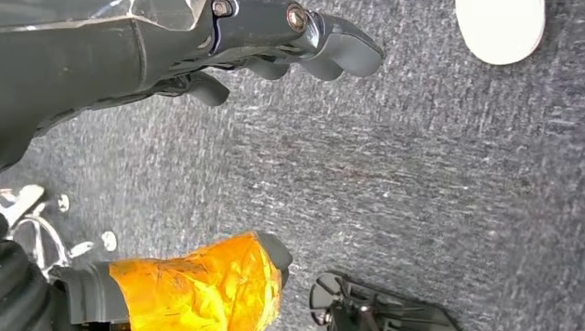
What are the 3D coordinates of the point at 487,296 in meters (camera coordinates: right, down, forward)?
(0.280, 0.188, 0.574)

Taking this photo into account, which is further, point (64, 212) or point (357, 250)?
point (64, 212)

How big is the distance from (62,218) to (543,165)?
3.562 feet

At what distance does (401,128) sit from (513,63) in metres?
0.17

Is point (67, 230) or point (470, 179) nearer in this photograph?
point (470, 179)

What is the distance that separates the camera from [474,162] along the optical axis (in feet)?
1.93

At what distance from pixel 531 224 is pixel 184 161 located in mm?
635

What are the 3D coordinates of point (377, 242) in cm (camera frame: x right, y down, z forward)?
(13.8, 12.5, 65.4)

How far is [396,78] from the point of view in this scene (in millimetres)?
643

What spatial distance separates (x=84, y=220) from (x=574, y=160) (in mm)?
1030

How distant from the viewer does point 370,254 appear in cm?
65.9

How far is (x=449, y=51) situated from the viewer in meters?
0.61

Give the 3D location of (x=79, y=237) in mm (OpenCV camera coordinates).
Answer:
(-557, 188, 1010)

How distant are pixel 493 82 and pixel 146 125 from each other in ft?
2.27

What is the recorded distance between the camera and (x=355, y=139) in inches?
26.53

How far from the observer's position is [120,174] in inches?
36.95

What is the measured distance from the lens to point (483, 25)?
565 mm

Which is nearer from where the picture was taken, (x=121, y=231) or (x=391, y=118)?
(x=391, y=118)

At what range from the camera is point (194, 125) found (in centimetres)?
83.3

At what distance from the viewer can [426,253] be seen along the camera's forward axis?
61.6 cm

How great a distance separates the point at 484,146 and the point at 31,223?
1.14 metres
